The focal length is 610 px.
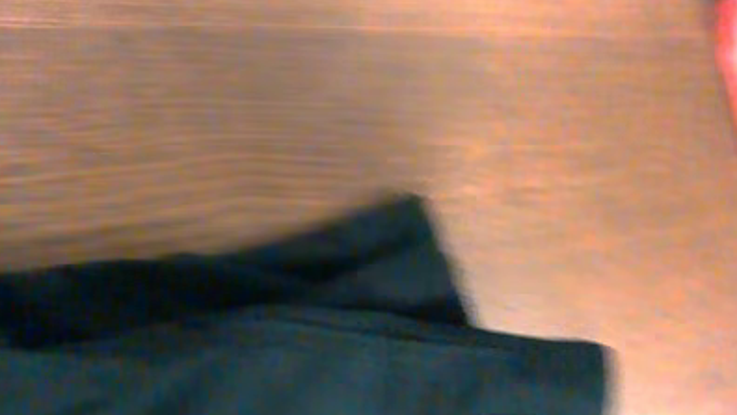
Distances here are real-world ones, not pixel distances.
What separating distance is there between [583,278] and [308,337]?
6.85 inches

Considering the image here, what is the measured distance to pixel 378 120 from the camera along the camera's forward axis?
31.5 centimetres

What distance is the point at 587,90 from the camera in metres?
0.386

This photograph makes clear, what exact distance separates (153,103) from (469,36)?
183 millimetres

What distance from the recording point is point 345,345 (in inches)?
10.77

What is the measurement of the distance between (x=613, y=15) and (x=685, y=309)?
19.9 cm

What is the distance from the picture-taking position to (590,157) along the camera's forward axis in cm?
37.5

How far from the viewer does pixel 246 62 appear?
0.955 ft

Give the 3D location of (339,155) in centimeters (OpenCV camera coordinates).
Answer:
(-1.4, -2.5, 30.1)

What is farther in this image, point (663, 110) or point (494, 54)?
point (663, 110)

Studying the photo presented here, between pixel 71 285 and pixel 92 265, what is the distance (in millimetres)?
11

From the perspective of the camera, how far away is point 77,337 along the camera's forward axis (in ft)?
0.760

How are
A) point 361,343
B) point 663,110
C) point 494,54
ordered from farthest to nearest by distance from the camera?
point 663,110 → point 494,54 → point 361,343

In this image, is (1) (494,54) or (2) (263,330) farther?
(1) (494,54)

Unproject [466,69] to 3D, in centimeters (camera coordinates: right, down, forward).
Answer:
(5.5, -7.7, 34.8)

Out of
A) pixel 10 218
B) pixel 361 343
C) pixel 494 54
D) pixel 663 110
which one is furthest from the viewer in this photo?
pixel 663 110

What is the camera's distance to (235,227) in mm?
271

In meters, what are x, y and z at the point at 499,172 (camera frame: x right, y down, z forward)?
(0.073, -0.019, 0.342)

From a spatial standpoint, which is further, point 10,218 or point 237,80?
point 237,80

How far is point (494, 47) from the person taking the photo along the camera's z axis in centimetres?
36.1

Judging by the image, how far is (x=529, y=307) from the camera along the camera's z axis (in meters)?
0.329

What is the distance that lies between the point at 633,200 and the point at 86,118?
0.315 metres
